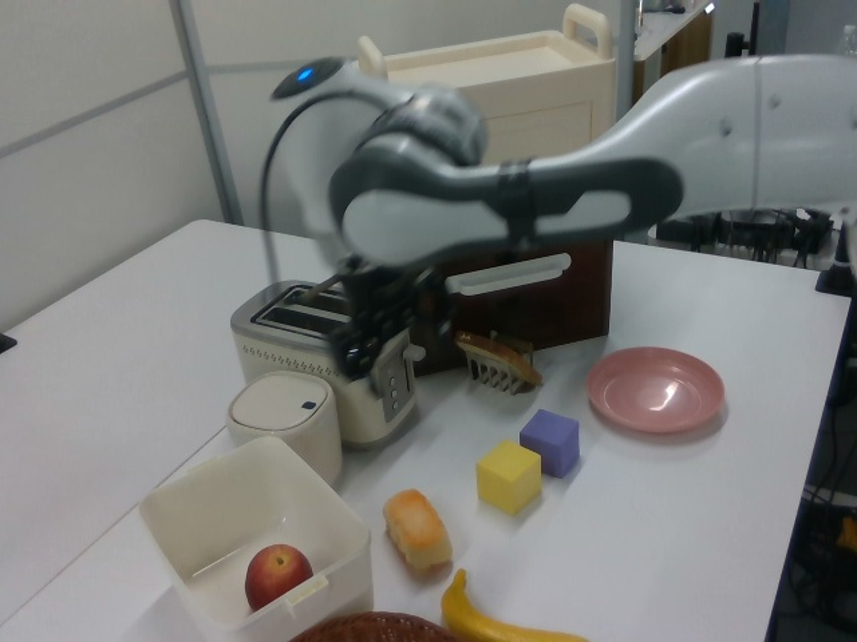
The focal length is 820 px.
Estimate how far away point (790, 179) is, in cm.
56.5
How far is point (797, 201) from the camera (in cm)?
58.4
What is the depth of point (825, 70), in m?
0.55
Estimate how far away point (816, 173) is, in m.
0.56
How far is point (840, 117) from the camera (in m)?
0.54
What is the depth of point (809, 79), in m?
0.55
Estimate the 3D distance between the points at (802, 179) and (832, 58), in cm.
8.8
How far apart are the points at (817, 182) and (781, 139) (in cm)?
4.1
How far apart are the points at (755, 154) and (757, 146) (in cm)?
0.6
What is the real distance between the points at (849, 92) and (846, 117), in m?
0.02
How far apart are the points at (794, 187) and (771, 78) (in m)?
0.08
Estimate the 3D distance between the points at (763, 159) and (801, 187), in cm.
3.5
